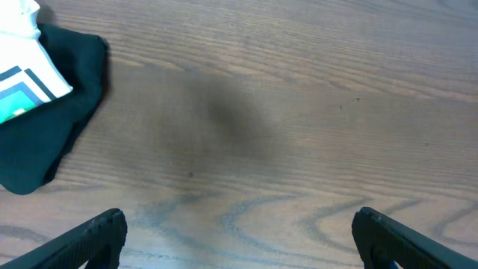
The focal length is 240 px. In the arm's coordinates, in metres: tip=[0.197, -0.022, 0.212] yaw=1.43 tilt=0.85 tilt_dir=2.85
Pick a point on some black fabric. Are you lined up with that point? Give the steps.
Black fabric: at (39, 134)
Spot straight below the gripper: (209, 227)
Offset right in the image ≈ -0.197 m
Offset up in the image ≈ 0.092 m
Image right, in the arm's axes = (cos(yaw), sin(yaw)) = (cos(1.43), sin(1.43)) = (0.140, 0.990)
Image up, in the arm's axes = (-sin(yaw), cos(yaw)) = (-0.990, 0.140)
Move = offset right × image right + offset up × image up = -0.197 × (0.140, 0.990) + 0.092 × (-0.990, 0.140) = (-0.119, -0.182) m
Goal = tip + move = (0.197, -0.022) + (-0.119, -0.182) = (0.078, -0.204) m
Length of the move = √((-0.119)² + (-0.182)²) = 0.217 m
Lined up (within 0.02 m)? 0.217 ≥ 0.02, so no
